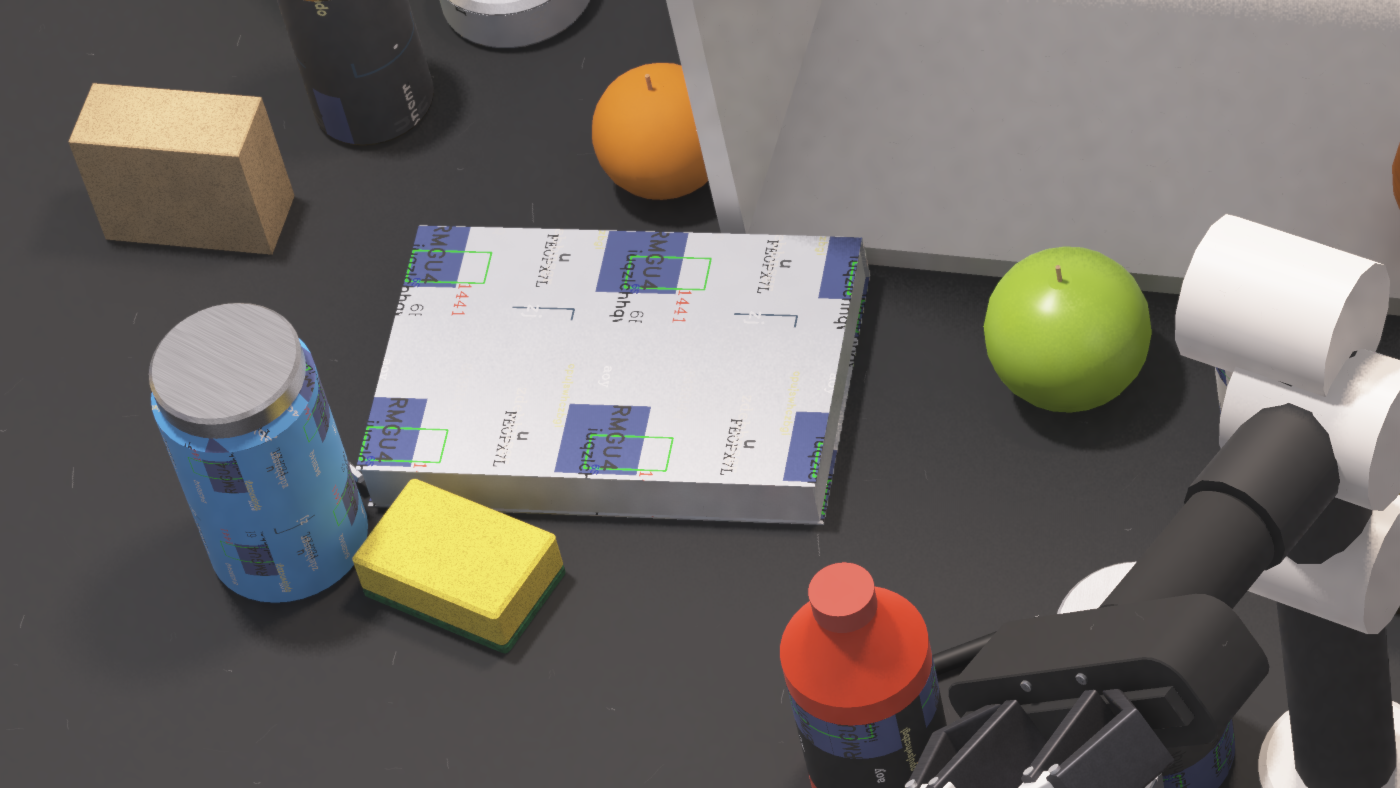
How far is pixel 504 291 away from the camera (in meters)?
2.538

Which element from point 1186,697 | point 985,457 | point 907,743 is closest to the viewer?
point 1186,697

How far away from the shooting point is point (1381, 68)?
2563mm

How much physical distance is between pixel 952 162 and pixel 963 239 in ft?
0.174

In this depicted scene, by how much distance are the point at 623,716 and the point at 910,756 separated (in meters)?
0.168

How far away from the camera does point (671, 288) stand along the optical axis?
252.2 centimetres

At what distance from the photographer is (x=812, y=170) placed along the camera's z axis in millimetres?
2580

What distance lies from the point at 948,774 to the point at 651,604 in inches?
21.30

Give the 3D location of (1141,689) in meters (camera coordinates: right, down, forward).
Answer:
(0.167, 0.112, 1.881)

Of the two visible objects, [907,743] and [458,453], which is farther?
[458,453]

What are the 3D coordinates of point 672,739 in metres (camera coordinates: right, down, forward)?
(-0.013, 0.166, 2.385)

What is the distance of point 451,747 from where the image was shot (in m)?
2.403

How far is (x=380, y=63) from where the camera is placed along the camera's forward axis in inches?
102.78

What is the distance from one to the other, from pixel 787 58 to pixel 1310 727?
546mm

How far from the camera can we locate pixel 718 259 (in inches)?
99.56

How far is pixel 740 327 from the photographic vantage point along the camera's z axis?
2.498 m
